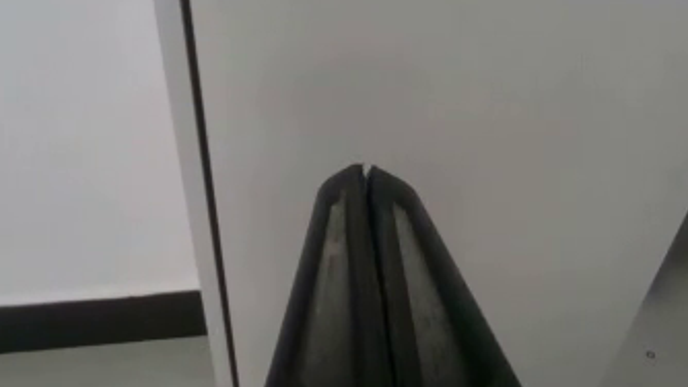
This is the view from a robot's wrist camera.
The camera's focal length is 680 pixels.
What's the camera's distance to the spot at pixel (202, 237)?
About 26.5 centimetres.
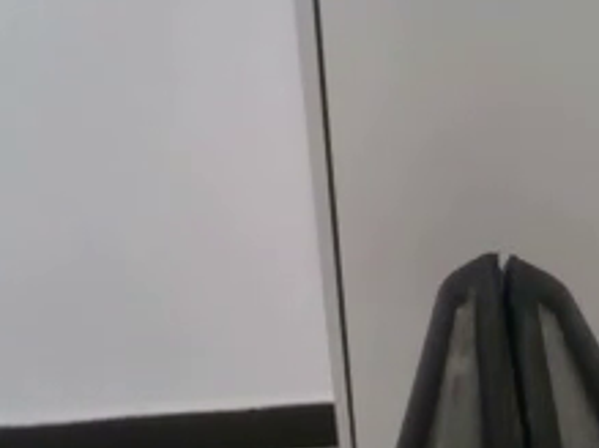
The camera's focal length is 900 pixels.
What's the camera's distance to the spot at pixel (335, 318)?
About 52.7 centimetres.
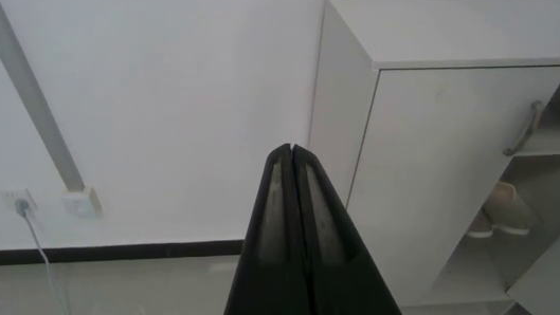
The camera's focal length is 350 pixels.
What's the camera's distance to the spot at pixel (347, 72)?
About 47.4 centimetres.
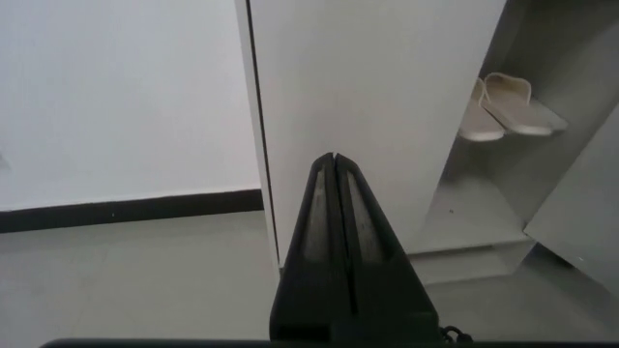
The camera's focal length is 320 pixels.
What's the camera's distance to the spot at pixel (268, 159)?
About 34.4 centimetres.
